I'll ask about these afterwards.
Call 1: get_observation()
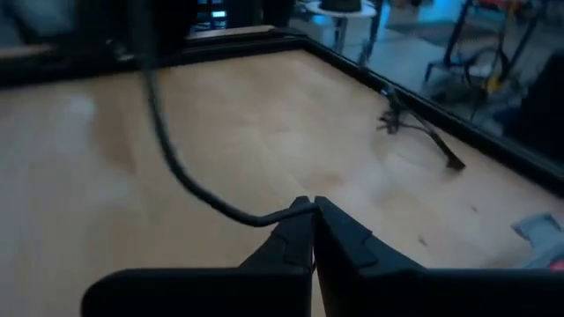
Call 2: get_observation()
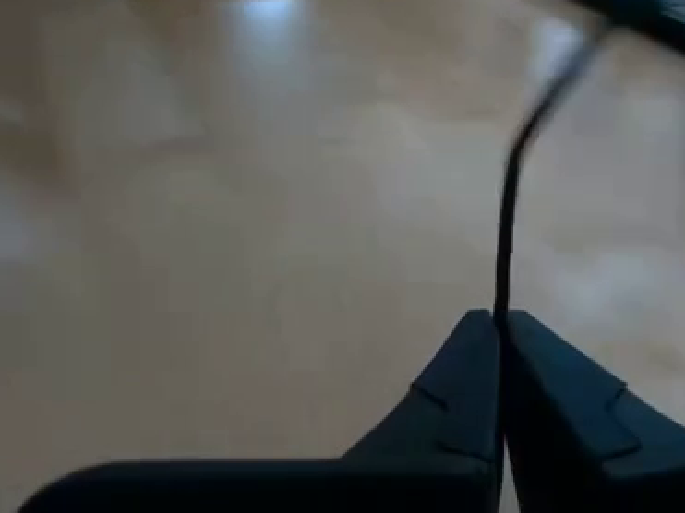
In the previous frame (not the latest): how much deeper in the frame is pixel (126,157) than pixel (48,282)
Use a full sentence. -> From the camera, pixel (126,157) is more distant than pixel (48,282) by 10.1 cm.
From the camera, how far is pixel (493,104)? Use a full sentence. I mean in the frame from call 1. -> By my estimate, pixel (493,104) is 203.6 cm from the camera.
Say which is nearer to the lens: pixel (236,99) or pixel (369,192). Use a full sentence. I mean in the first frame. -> Between pixel (369,192) and pixel (236,99), the nearer to the camera turns out to be pixel (369,192).
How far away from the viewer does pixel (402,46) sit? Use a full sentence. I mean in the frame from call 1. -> From the lens, pixel (402,46) is about 325.4 cm away.
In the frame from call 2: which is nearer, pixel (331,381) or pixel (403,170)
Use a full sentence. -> Between pixel (403,170) and pixel (331,381), the nearer to the camera turns out to be pixel (331,381).
